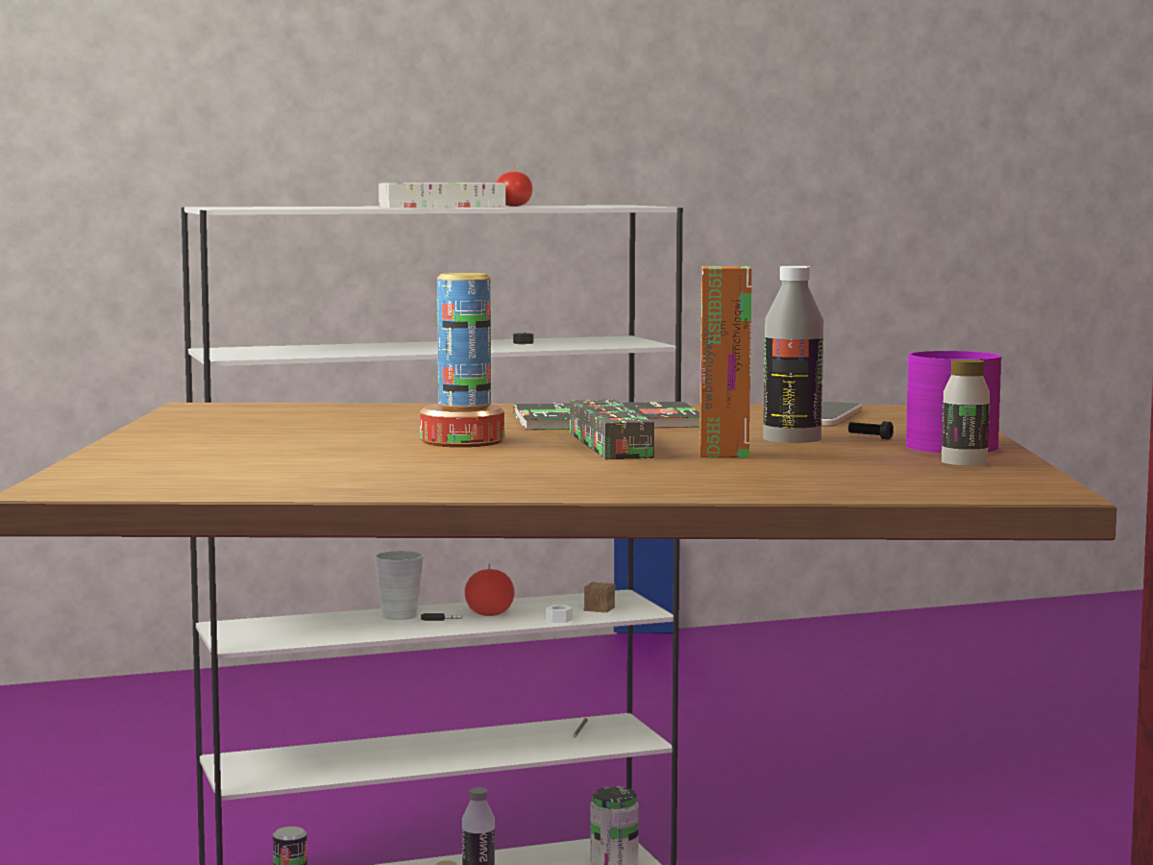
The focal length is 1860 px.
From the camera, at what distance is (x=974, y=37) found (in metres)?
4.907

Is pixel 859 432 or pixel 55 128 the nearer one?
pixel 859 432

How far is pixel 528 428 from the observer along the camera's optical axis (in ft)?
6.434

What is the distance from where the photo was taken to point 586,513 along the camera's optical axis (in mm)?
1528

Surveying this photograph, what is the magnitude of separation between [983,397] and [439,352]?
531mm

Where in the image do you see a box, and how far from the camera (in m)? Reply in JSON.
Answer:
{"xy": [612, 429], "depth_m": 1.755}

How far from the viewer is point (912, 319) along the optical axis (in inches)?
195.16

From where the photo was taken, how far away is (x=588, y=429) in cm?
183.3

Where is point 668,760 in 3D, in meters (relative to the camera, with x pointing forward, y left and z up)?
(3.760, -0.186, -0.665)

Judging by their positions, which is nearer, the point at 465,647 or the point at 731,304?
the point at 731,304

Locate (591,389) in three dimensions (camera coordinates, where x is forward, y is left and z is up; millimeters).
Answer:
(4684, -38, 108)

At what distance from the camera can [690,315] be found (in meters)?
4.746

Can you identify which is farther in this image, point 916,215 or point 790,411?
point 916,215

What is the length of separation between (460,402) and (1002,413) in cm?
349.1

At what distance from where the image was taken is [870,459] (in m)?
1.761

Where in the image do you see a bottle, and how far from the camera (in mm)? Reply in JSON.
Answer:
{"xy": [794, 362], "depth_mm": 1859}

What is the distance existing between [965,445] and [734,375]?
0.736ft

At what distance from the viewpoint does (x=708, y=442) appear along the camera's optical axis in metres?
1.769

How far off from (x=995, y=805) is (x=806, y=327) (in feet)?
6.271
